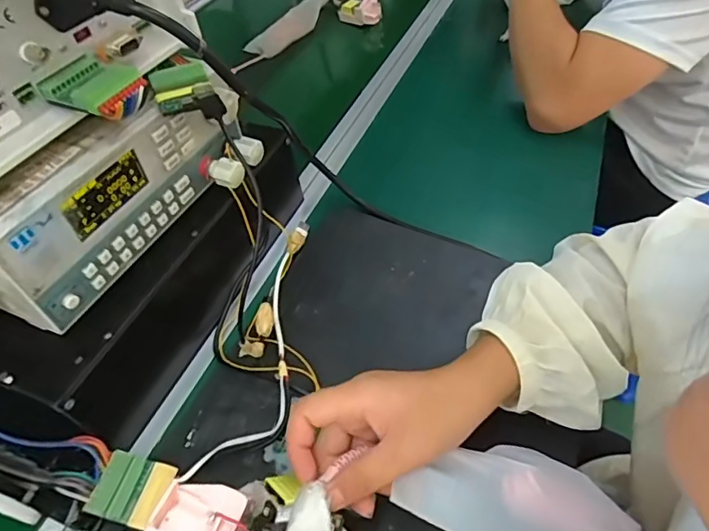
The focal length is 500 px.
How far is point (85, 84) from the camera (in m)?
0.311
